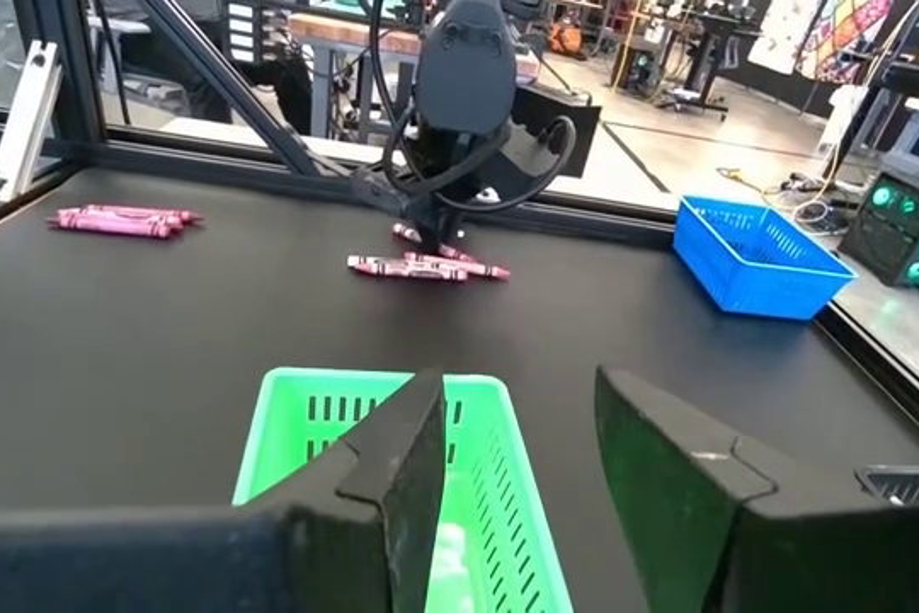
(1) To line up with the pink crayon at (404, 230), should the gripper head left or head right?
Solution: left
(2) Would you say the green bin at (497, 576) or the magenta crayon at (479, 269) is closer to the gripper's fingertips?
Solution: green bin
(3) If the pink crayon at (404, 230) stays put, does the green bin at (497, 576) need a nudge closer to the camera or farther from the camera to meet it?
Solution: farther
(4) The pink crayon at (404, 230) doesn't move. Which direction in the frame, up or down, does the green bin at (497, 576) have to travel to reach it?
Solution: up
